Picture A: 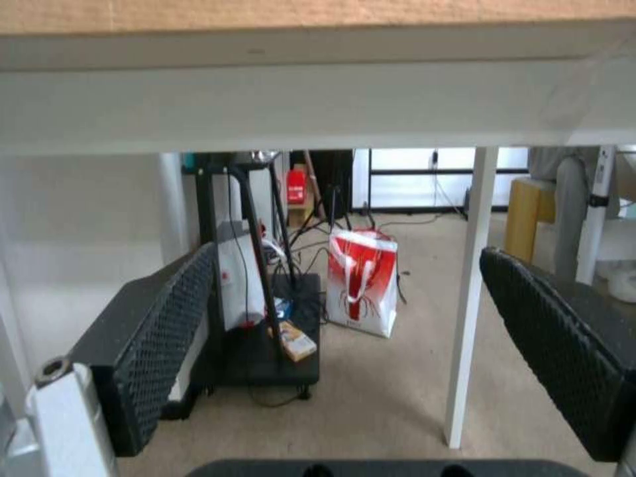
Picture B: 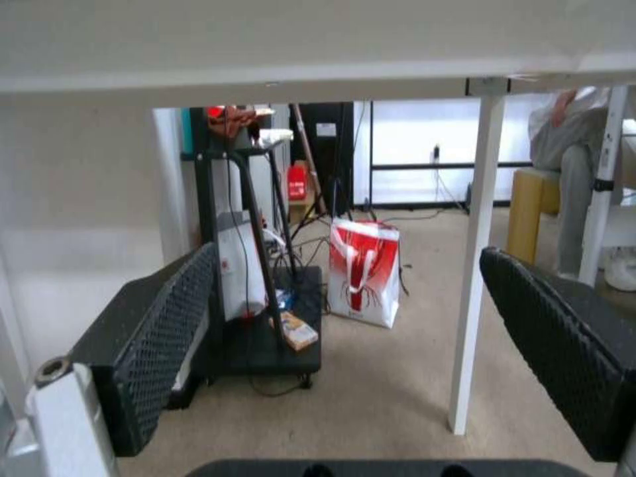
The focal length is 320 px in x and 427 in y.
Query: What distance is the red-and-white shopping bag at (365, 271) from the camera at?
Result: 129.6 centimeters
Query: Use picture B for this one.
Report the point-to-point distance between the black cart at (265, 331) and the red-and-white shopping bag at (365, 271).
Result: 42.6 centimeters
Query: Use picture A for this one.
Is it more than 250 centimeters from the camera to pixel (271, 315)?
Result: no
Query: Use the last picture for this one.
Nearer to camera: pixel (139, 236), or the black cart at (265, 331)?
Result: pixel (139, 236)
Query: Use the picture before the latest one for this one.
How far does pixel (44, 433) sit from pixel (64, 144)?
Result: 25.3 centimeters
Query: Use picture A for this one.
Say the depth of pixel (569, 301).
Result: 8.4 centimeters
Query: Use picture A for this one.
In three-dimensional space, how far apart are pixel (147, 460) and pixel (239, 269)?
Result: 49.2 centimeters
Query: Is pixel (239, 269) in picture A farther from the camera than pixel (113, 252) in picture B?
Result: yes
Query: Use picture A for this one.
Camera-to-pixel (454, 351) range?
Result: 84.5 centimeters
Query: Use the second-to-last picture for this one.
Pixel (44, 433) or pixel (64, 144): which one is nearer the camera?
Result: pixel (44, 433)
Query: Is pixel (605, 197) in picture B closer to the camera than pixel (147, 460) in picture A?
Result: no
